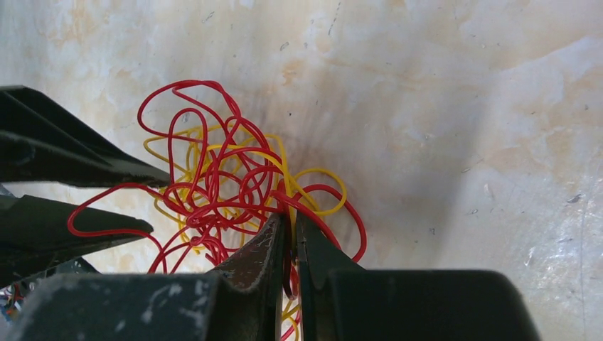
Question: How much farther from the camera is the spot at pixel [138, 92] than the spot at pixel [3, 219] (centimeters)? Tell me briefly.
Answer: 9.8 centimeters, approximately.

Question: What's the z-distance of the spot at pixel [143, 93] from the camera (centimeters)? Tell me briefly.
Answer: The camera is 22.7 centimeters from the spot at pixel [143, 93].

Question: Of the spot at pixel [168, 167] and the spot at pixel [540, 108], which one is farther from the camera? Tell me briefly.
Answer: The spot at pixel [168, 167] is the farther one.

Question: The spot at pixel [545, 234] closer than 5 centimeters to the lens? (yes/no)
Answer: no

